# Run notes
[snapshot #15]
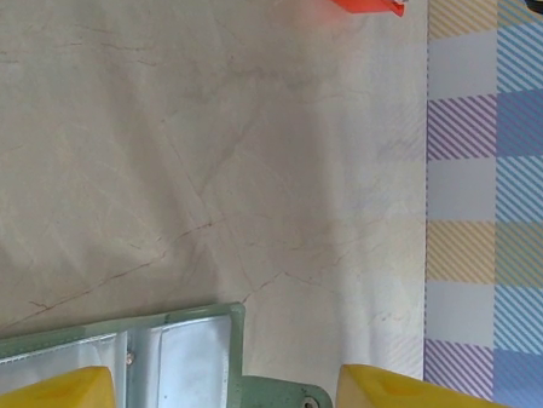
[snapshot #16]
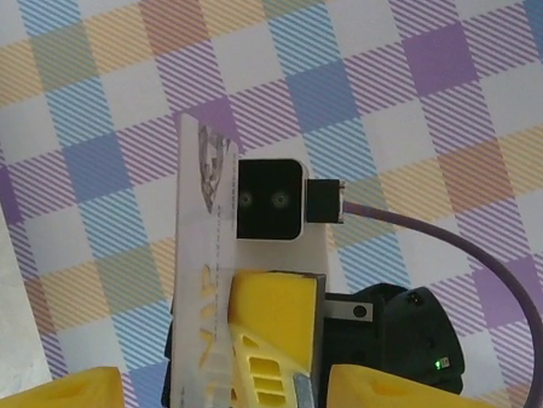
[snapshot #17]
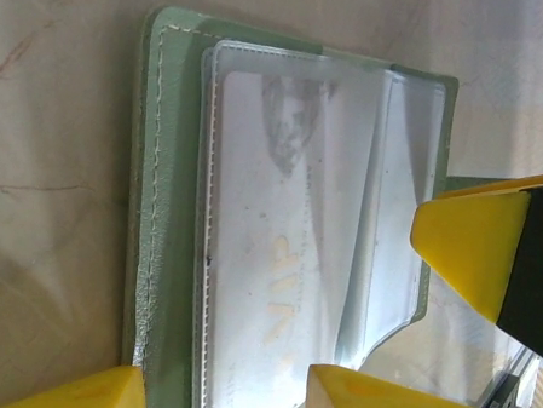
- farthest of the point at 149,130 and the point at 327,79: point at 327,79
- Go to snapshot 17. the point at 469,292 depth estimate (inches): 5
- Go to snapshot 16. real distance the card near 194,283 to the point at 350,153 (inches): 24
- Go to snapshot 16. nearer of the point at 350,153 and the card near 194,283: card near 194,283
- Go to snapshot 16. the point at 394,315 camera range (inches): 11
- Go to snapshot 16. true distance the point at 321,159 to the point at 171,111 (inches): 9
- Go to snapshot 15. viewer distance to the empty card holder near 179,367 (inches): 8
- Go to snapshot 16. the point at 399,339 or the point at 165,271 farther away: point at 165,271
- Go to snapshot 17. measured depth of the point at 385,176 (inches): 6
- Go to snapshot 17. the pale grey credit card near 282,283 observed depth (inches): 5
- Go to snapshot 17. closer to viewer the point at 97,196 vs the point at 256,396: point at 97,196
